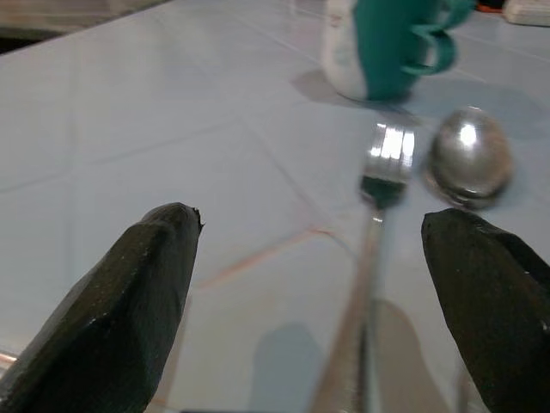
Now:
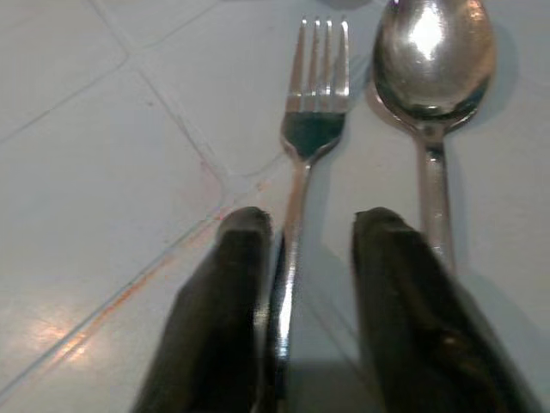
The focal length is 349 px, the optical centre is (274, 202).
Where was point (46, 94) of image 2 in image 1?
[184, 131]
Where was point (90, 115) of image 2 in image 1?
[216, 149]
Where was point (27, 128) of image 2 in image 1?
[170, 148]
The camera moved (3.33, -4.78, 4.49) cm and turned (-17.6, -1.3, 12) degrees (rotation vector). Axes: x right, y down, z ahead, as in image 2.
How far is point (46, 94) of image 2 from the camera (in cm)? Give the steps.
In image 1: (184, 131)
Lens distortion: small
Corrected for the turn = (184, 131) rotated by (17.6, 1.3, -12) degrees = (157, 33)
Parallax in x = 157 - 46 = 111 px
Pixels from centre = 157 - 274 = -117 px
Depth = (focal length * move right - pixels from centre * move ahead) / parallax = (349 * 3.33 - (-117) * 4.49) / 111 = (1162.17 - (-525.33)) / 111 = 1687.5 / 111 = 15.2 cm
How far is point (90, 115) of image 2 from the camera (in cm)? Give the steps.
In image 1: (216, 149)
Lens distortion: small
Corrected for the turn = (216, 149) rotated by (17.6, 1.3, -12) degrees = (196, 46)
Parallax in x = 196 - 90 = 106 px
Pixels from centre = 196 - 274 = -78 px
Depth = (focal length * move right - pixels from centre * move ahead) / parallax = (349 * 3.33 - (-78) * 4.49) / 106 = (1162.17 - (-350.22)) / 106 = 1512.39 / 106 = 14.3 cm
